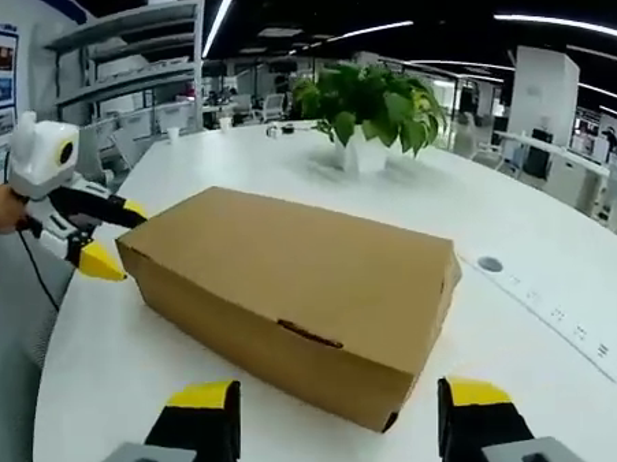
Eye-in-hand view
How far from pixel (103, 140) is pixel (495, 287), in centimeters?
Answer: I'd say 261.7 centimeters.
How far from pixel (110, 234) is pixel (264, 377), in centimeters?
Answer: I'd say 44.9 centimeters.
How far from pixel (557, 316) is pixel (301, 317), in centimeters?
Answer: I'd say 32.7 centimeters.
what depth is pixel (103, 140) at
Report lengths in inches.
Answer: It's about 72.8 inches away.
